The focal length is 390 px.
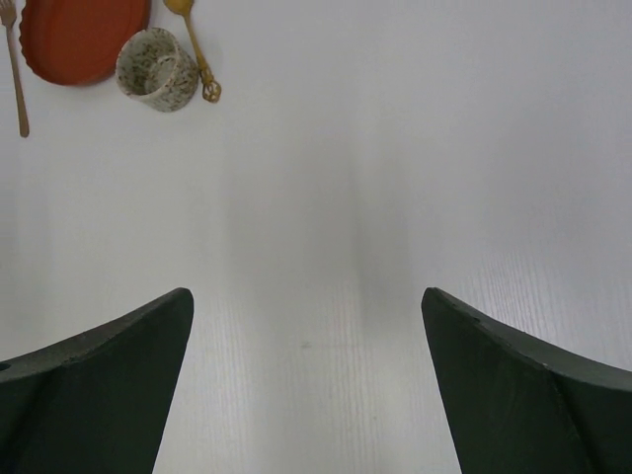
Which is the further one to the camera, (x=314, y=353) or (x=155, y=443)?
(x=314, y=353)

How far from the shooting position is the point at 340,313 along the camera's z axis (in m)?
0.321

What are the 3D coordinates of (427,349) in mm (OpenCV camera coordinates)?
(87, 85, 301)

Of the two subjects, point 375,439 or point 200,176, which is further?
point 200,176

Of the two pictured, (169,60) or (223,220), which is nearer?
(223,220)

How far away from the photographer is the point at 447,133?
31.5 cm

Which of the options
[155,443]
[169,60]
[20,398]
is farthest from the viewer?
[169,60]

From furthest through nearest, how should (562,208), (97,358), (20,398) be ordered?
(562,208)
(97,358)
(20,398)

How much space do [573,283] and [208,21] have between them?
0.409 metres

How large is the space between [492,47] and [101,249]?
0.411 meters

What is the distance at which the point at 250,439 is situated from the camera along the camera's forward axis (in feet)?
1.082

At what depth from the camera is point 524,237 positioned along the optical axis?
0.954 ft

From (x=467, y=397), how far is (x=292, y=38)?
13.98 inches

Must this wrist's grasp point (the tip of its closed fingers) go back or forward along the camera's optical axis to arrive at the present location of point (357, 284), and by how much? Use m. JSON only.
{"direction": "forward", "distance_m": 0.172}

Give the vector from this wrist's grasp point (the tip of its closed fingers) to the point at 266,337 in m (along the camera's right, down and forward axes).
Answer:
(-0.040, 0.064, 0.188)

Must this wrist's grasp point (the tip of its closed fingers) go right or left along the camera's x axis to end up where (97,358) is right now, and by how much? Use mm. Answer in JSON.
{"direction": "left", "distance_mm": 43}

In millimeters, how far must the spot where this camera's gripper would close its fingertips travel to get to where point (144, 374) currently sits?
64

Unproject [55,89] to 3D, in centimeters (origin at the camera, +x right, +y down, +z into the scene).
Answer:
(-30.2, -17.5, 44.4)

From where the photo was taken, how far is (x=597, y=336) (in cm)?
27.1

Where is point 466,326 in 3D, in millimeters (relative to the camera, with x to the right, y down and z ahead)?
(42, 24, 107)

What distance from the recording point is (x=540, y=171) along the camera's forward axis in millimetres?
293

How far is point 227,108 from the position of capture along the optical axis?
375 mm

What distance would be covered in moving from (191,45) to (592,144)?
1.233ft

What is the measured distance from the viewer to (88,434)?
0.261 feet

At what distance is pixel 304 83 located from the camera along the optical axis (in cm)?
35.5

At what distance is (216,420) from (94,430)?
287 mm

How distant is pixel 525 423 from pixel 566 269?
0.248 meters
